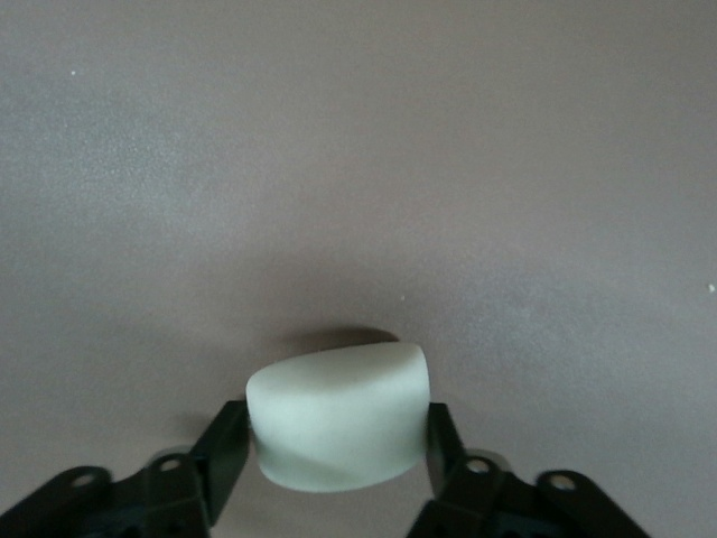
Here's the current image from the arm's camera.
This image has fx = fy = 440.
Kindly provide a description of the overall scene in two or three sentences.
A smooth, rounded off-white object is positioned between two black gripper fingers at the bottom of the view. The background is a plain grey surface with soft reflections and a few tiny pale specks. Nothing else of note is visible.
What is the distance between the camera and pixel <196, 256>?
Around 6.0 inches
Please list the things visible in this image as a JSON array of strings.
["smooth, rounded off-white object", "two black gripper fingers", "plain grey surface"]
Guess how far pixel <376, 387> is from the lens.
Around 5.2 inches
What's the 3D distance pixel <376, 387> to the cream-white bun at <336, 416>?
Around 0.6 inches
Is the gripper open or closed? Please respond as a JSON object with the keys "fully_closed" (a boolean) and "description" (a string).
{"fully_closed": false, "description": "The fingers are apart, with an object between them."}
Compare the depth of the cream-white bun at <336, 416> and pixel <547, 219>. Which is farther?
Pixel <547, 219>
